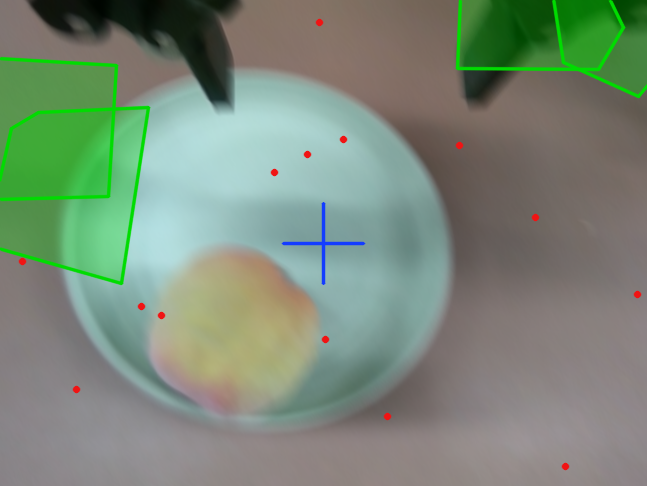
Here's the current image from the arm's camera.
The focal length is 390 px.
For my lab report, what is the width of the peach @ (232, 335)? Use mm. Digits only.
82
